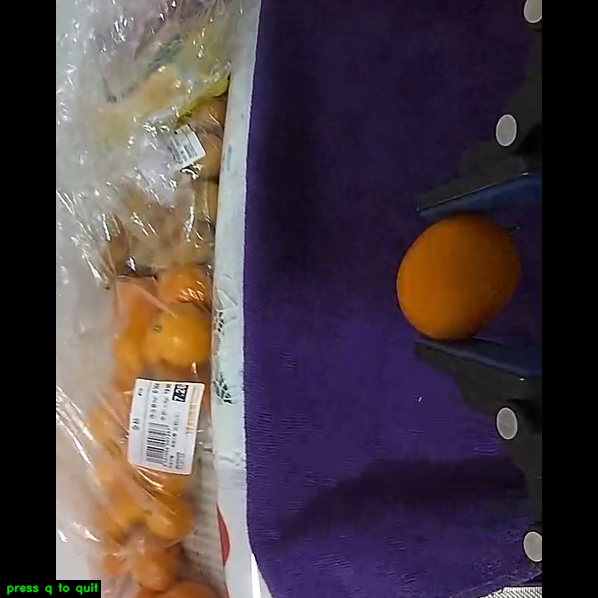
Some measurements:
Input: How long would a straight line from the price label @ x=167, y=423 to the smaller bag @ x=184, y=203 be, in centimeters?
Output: 12.1
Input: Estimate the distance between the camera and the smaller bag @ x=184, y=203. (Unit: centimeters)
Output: 22.4
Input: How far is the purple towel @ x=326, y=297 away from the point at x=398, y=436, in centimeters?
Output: 6.7
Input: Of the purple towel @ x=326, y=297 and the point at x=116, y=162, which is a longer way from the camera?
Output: point at x=116, y=162
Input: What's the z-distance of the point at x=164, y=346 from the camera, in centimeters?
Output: 21.2
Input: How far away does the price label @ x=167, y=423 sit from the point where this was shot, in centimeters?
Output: 20.7
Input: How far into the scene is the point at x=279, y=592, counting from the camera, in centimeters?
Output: 13.3
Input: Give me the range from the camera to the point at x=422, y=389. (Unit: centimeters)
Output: 15.4
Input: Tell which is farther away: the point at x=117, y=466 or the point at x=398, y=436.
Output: point at x=117, y=466
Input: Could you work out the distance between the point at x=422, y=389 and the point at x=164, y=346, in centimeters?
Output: 13.2
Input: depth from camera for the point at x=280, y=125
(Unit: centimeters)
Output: 19.8
